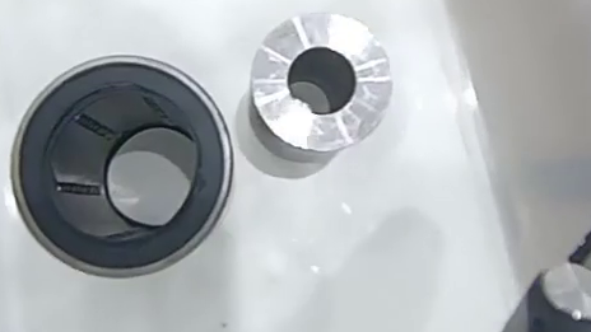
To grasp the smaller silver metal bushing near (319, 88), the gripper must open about 3.8 centimetres.
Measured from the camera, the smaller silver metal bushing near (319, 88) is 17.4 centimetres away.
